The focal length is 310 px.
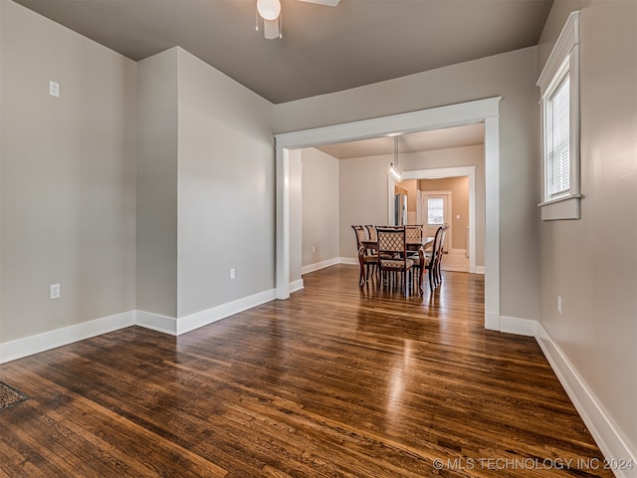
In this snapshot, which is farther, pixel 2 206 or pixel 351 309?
pixel 351 309

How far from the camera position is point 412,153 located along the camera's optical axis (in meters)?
7.20

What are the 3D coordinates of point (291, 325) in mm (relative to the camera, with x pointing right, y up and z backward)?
(-284, -894, -3168)

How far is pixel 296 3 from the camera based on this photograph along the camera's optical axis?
228 centimetres

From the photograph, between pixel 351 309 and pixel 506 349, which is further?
pixel 351 309

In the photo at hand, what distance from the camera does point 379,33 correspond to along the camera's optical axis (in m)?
2.66

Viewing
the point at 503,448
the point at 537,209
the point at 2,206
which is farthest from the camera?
the point at 537,209

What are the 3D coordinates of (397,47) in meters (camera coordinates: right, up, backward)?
(0.74, 1.79, -2.86)

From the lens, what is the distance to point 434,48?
2.88 m

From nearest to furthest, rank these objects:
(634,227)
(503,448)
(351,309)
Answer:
(634,227) → (503,448) → (351,309)

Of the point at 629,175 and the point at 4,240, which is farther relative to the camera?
the point at 4,240

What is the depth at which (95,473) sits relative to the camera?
1.27m

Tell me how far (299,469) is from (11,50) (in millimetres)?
3448

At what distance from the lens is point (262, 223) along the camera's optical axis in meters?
4.09

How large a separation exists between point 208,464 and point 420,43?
11.3 feet

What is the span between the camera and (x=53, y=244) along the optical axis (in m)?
2.58

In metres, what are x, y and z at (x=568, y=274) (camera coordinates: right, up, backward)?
(1.61, -0.23, -1.96)

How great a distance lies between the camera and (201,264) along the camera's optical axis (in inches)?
124

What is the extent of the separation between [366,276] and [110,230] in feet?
13.1

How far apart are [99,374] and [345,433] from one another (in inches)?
69.8

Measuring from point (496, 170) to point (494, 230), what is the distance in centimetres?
59

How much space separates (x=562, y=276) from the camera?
209 centimetres

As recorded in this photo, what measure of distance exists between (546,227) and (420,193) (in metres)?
7.99
